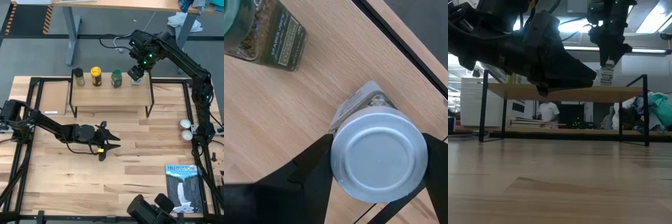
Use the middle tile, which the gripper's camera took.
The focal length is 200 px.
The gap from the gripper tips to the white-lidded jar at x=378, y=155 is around 2.1 cm.
